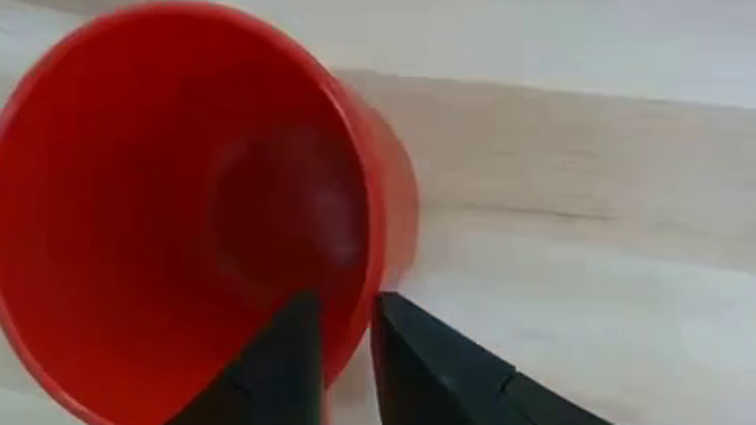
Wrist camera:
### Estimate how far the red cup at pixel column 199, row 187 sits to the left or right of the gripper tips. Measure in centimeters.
To be in line with the red cup at pixel column 199, row 187, the fingertips should slide 4.1 centimeters left.

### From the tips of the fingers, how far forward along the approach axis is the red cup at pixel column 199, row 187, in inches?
The along-axis distance from the fingertips to the red cup at pixel column 199, row 187 works out to 3.4 inches.

